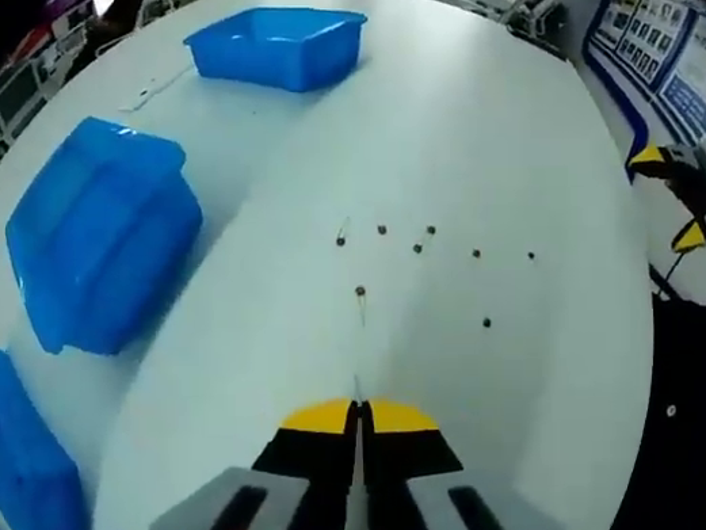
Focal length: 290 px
The depth at the blue bins at (277, 45) is 17 cm.
The white desk at (493, 122) is farther from the camera than the point at (504, 346) by 9 cm.
In the comparison between the point at (453, 250) and the point at (175, 438), the closer to the camera is the point at (175, 438).
The distance from the camera to the point at (187, 344) is 13 cm.
The white desk at (493, 122) lies at a distance from the blue bins at (277, 45) of about 21 cm.
Between the point at (319, 151) and the point at (225, 316), the one that lies farther from the camera is the point at (319, 151).
